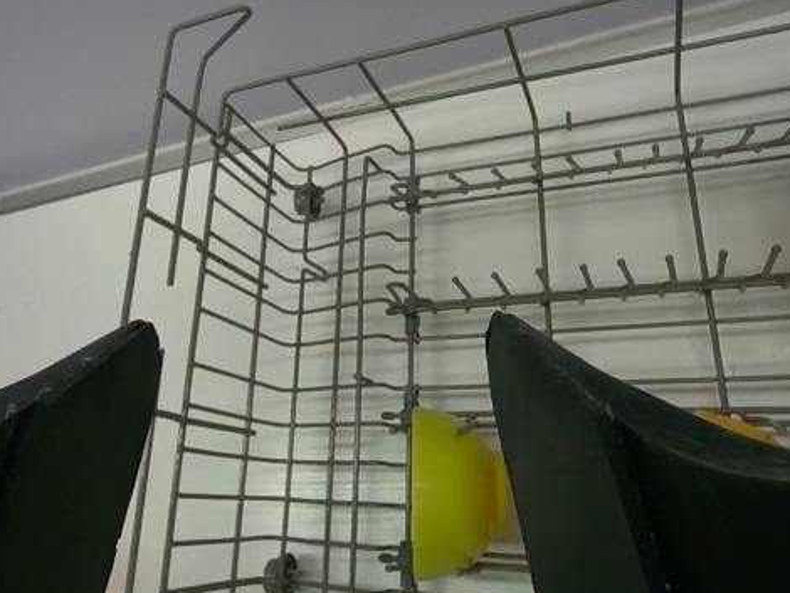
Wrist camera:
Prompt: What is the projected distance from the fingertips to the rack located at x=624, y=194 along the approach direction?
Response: 10.7 inches

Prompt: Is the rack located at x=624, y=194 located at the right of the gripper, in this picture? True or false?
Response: True

